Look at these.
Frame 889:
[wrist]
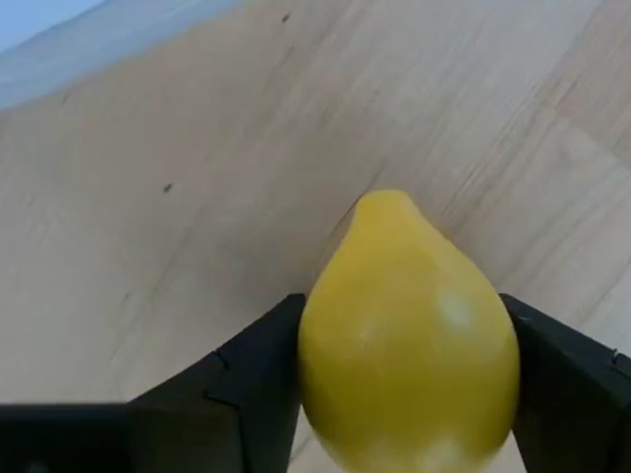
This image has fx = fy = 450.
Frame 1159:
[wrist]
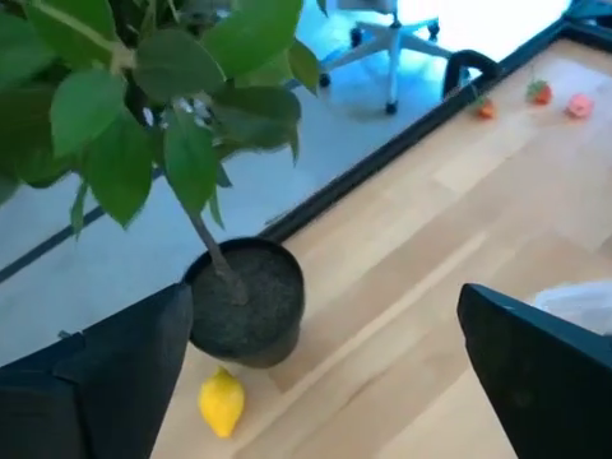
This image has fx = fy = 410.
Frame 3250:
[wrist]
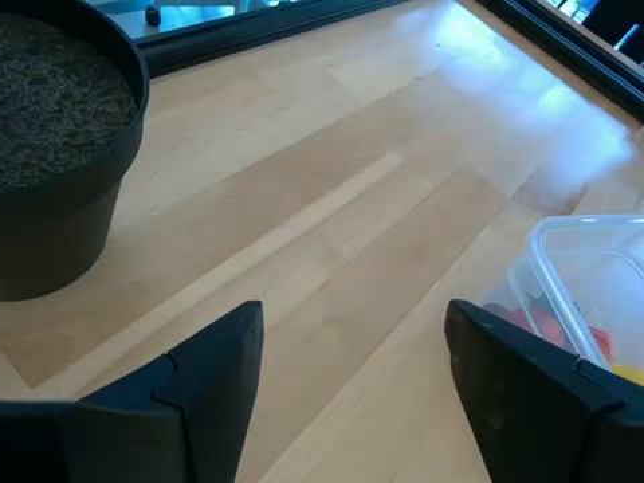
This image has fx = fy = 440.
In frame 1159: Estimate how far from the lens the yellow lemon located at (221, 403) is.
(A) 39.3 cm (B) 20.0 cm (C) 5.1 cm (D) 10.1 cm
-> A
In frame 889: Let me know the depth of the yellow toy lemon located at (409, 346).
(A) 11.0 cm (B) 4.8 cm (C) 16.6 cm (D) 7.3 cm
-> D
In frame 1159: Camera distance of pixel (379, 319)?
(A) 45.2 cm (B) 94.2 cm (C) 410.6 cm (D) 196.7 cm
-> A
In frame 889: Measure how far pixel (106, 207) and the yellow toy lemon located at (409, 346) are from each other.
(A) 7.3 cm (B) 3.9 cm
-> A
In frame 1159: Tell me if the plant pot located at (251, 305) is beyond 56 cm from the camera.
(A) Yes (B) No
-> B
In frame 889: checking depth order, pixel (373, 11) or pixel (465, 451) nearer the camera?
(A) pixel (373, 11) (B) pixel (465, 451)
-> B
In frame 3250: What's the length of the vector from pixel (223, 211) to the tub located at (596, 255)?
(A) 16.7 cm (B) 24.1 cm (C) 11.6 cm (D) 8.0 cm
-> B
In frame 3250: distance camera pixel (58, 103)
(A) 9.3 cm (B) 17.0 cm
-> B
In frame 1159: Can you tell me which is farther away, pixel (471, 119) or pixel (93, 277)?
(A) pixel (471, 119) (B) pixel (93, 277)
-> B
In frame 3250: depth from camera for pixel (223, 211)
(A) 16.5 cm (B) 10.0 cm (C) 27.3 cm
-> C
